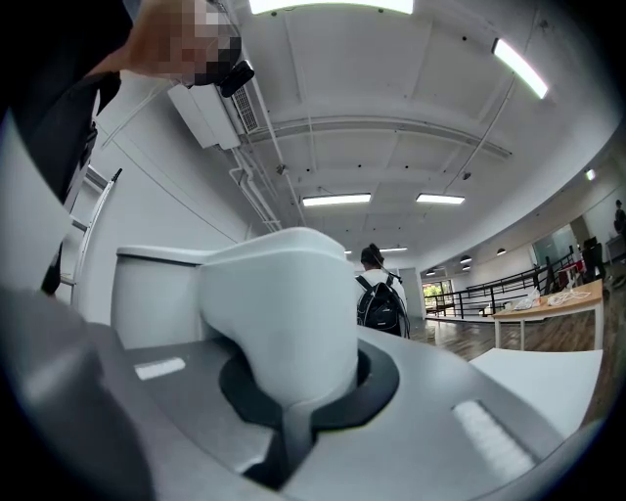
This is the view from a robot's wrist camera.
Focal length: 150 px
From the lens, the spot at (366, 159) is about 8.3 ft away.
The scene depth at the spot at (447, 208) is 11.8 ft.
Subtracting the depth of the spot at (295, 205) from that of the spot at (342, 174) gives -3.7 ft.
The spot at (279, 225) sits 10.3 ft from the camera.
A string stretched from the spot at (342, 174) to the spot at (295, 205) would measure 5.4 ft.
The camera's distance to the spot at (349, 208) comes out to 13.7 ft.
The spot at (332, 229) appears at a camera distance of 18.1 ft.
